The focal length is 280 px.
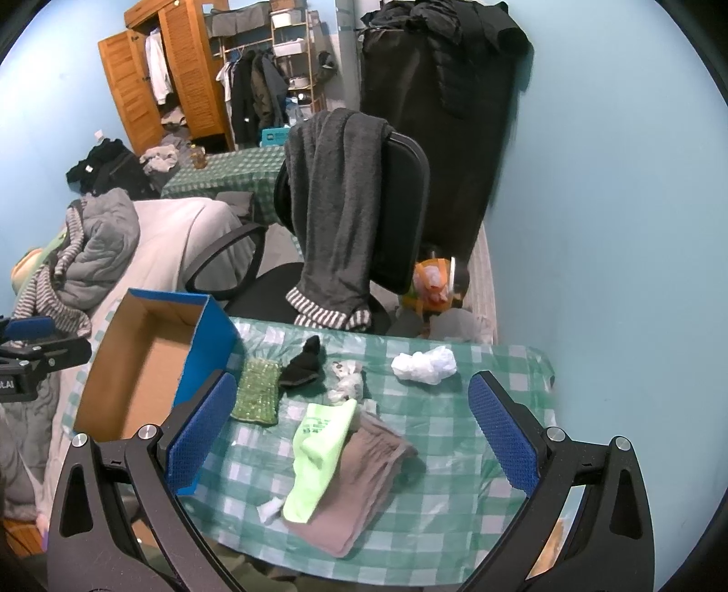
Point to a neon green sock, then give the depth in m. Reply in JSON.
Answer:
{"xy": [321, 460], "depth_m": 0.286}

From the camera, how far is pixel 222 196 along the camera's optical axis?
153.0 cm

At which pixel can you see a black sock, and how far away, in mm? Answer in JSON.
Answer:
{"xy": [303, 362], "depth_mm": 399}

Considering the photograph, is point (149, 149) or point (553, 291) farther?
point (149, 149)

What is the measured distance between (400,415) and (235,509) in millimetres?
289

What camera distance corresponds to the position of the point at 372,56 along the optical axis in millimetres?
618

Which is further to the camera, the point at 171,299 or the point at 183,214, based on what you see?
the point at 183,214

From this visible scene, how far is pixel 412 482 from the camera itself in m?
0.32

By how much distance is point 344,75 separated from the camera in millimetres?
1850

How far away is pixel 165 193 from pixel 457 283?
1.97 meters

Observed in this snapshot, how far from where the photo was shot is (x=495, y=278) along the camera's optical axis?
0.83 meters

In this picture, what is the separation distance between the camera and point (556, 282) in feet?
1.41

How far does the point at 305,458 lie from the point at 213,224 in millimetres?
1175

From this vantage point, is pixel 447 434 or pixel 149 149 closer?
pixel 447 434

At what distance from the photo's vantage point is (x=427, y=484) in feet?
1.02

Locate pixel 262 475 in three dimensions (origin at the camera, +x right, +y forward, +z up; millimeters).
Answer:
(-128, 331, -258)

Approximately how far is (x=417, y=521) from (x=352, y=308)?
0.52 m

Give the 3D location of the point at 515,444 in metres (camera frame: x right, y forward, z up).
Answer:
(0.051, 0.067, -0.046)

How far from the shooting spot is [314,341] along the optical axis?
42.1cm

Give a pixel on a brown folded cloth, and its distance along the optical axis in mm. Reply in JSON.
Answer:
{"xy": [369, 478], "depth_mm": 289}
